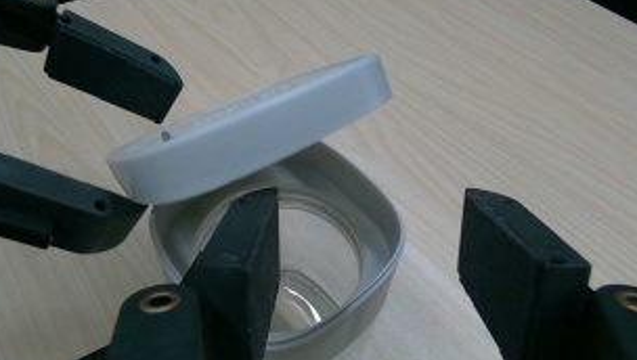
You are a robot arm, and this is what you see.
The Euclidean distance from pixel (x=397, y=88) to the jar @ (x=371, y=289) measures 9.9 inches.
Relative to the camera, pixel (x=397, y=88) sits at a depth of 14.3 inches.
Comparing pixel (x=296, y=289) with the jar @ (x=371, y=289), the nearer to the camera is the jar @ (x=371, y=289).
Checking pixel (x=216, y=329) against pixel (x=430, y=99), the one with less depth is pixel (x=216, y=329).
